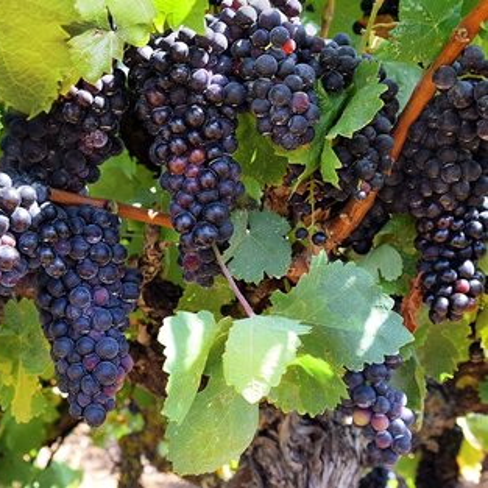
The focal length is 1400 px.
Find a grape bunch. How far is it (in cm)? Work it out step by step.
Position in the image: (194, 134)
Edge pixels: (181, 28), (206, 284)
Size in the image = √((206 - 181)² + (284 - 28)²) = 257 px
Real size ≈ 18.8 cm
Distance = focal length · real size / size in the image = 1400 · 18.8 / 257 = 102.4 cm
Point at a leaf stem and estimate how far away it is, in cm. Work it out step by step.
Position in the image: (233, 284)
Edge pixels: (214, 245), (251, 317)
Size in the image = √((251 - 214)² + (317 - 245)²) = 81 px
Real size ≈ 6.1 cm
Distance = focal length · real size / size in the image = 1400 · 6.1 / 81 = 105.4 cm
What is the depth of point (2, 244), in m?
1.007
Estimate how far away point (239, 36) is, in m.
1.037
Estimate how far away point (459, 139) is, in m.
1.054
